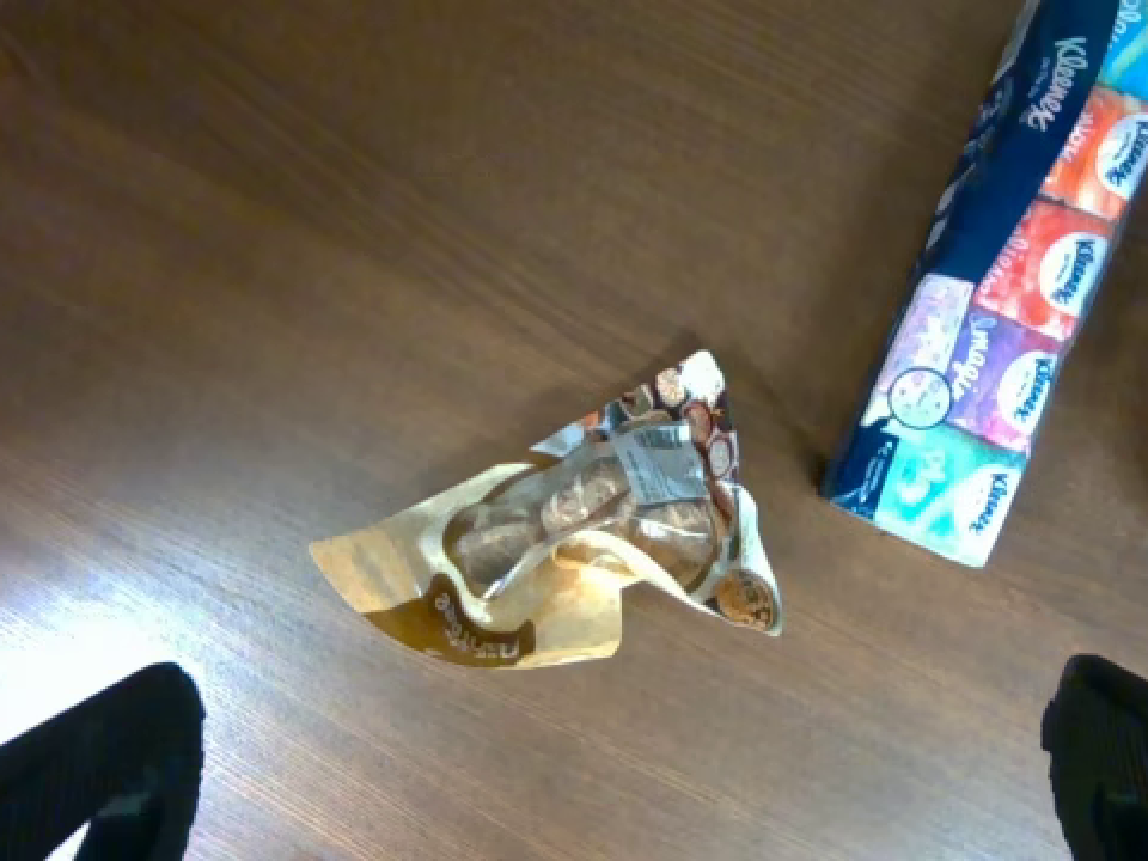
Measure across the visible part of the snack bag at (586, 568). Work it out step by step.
Physical size ≈ 16.2 cm
Endpoints: (423, 649), (743, 491)
Size in the image = √((743 − 423)² + (649 − 491)²) = 357 px
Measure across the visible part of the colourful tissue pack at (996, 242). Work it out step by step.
Physical size ≈ 7.5 cm
Endpoints: (936, 216), (1096, 285)
Size in the image = √((1096 − 936)² + (285 − 216)²) = 174 px
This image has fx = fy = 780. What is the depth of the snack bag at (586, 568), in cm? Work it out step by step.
Depth = focal length × physical size / size in the image = 780 × 16.2 / 357 = 35.4 cm
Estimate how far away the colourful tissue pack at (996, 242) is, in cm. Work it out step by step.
Depth = focal length × physical size / size in the image = 780 × 7.5 / 174 = 33.6 cm
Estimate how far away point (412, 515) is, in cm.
39.3
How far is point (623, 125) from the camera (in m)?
0.40
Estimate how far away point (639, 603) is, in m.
0.40
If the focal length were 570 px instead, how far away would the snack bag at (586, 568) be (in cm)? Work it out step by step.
Depth = focal length × physical size / size in the image = 570 × 16.2 / 357 = 25.9 cm
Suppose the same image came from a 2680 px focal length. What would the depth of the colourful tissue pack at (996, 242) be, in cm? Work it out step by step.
Depth = focal length × physical size / size in the image = 2680 × 7.5 / 174 = 115.5 cm
